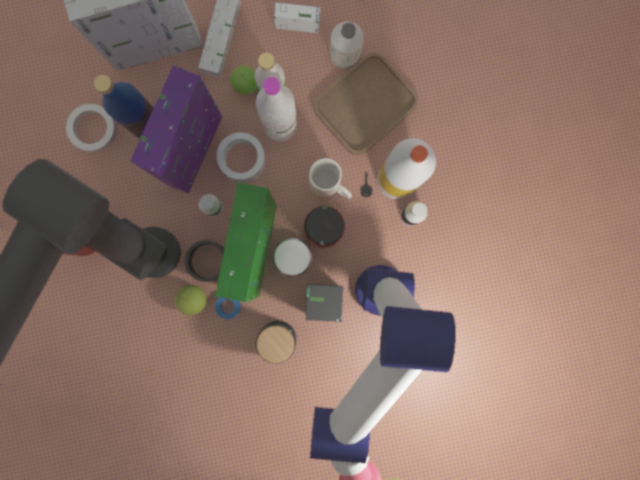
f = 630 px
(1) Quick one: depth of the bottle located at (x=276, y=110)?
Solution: 122cm.
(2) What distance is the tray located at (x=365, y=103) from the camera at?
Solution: 144cm.
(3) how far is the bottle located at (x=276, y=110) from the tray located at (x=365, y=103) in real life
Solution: 30cm.
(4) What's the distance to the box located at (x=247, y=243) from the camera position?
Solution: 112cm.
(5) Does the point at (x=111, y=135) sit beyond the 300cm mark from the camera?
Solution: No.
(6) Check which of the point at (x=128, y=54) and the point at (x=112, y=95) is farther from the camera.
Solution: The point at (x=128, y=54).
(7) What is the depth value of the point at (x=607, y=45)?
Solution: 146cm.
